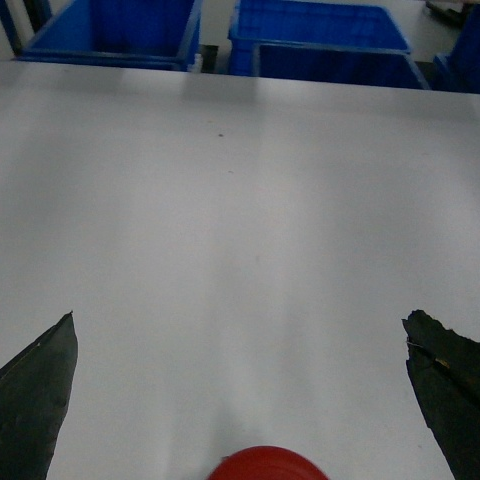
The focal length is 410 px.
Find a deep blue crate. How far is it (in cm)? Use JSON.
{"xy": [286, 22], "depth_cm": 111.1}
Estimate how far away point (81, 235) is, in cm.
23.1
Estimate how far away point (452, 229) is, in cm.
23.6
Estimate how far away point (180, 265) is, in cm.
21.9
